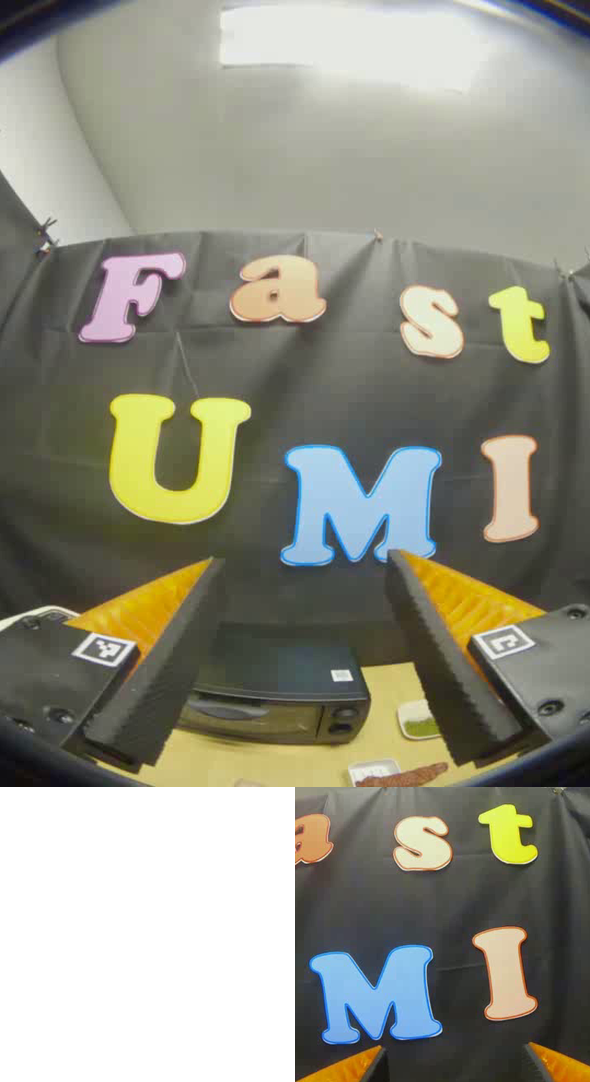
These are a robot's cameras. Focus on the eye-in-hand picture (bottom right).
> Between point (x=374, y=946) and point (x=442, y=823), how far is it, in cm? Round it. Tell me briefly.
Straight-line distance, point (x=442, y=823) to point (x=374, y=946): 50cm.
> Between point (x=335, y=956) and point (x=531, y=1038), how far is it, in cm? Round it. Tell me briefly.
Straight-line distance, point (x=531, y=1038) to point (x=335, y=956): 61cm.
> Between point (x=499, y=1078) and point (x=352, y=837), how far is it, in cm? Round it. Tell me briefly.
Straight-line distance, point (x=352, y=837) to point (x=499, y=1078): 94cm.
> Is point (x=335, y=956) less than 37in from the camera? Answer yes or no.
Yes.
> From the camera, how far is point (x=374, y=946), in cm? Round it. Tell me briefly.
Point (x=374, y=946) sits 68cm from the camera.
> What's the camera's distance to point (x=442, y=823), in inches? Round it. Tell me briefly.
Point (x=442, y=823) lies at roughly 31in from the camera.
